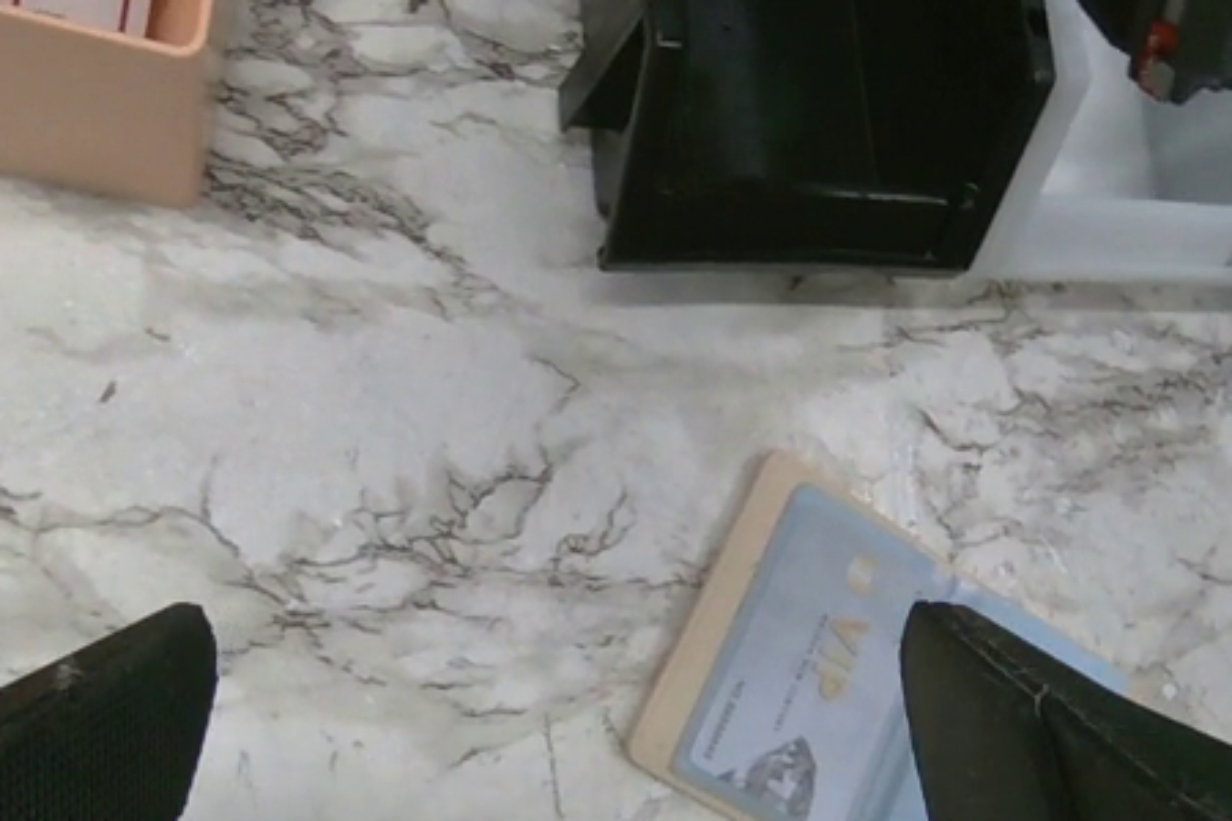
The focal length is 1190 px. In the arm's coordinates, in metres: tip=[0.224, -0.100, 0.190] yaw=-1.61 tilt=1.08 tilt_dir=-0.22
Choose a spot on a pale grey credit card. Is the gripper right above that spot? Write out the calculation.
Pale grey credit card: pixel (795, 740)
Going straight down, the gripper lands at: (365, 664)
Error right in the image ≈ 0.124 m
Error up in the image ≈ -0.022 m
Image right, in the arm's axes = (cos(yaw), sin(yaw)) = (cos(-1.61), sin(-1.61)) = (-0.039, -0.999)
Image up, in the arm's axes = (-sin(yaw), cos(yaw)) = (0.999, -0.039)
Move = error right * image right + error up * image up = 0.124 * (-0.039, -0.999) + (-0.022) * (0.999, -0.039) = (-0.027, -0.123) m
Target = tip + move = (0.224, -0.100) + (-0.027, -0.123) = (0.197, -0.223) m
Length of the move = sqrt((-0.027)^2 + (-0.123)^2) = 0.126 m
Lined up (within 0.02 m)? 0.126 >= 0.02, so no
